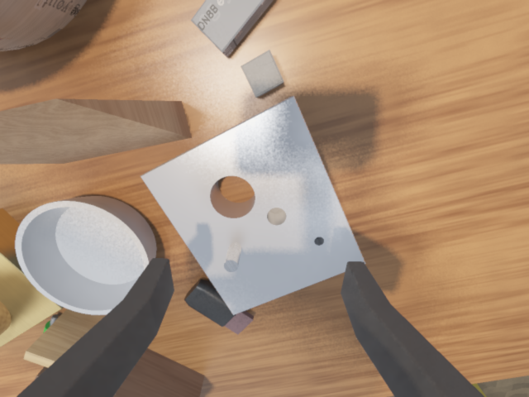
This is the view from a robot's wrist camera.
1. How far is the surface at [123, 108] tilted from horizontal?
About 90 degrees
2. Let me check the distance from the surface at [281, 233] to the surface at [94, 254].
About 15.1 cm
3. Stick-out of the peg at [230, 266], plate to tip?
About 2.1 cm
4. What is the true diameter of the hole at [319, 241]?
About 0.7 cm
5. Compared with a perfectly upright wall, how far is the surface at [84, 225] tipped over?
About 90 degrees
